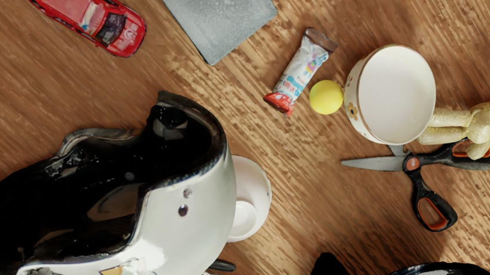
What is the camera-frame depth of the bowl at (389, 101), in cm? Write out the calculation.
Opposite edges: (391, 44), (391, 145)
Physical span parallel to the image plane: about 11.9 cm
Span in pixels = 145 - 44 = 101 px
Focal length: about 520 px
Depth = focal length * physical span / span in pixels = 520 * 11.9 / 101 = 61.3 cm
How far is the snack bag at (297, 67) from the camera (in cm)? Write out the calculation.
Opposite edges: (323, 34), (273, 107)
Physical span parallel to the image plane: about 10.4 cm
Span in pixels = sqrt((323 - 273)^2 + (107 - 34)^2) = 88 px
Depth = focal length * physical span / span in pixels = 520 * 10.4 / 88 = 61.5 cm
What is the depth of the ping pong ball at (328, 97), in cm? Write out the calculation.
Opposite edges: (326, 79), (326, 114)
Physical span parallel to the image plane: about 4.2 cm
Span in pixels = 114 - 79 = 35 px
Depth = focal length * physical span / span in pixels = 520 * 4.2 / 35 = 62.4 cm
